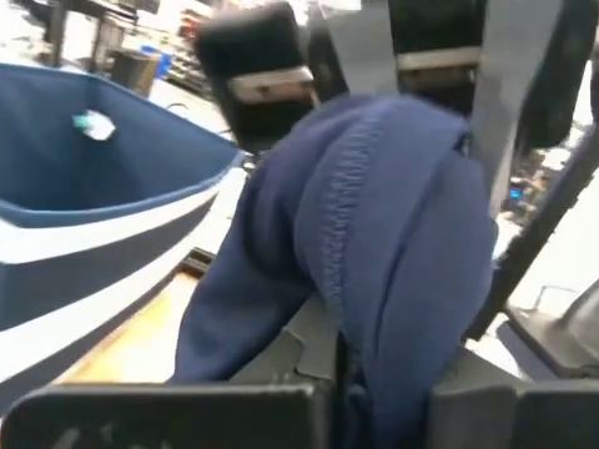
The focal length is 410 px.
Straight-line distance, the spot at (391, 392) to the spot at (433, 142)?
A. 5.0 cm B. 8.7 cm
A.
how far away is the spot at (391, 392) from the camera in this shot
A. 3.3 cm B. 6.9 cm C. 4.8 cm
B.
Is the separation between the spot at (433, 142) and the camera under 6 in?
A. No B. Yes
B.
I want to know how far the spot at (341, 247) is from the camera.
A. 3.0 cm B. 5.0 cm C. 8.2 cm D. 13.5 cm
C.
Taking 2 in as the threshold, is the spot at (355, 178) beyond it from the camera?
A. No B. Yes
B.
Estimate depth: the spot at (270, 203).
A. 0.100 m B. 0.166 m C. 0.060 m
A.
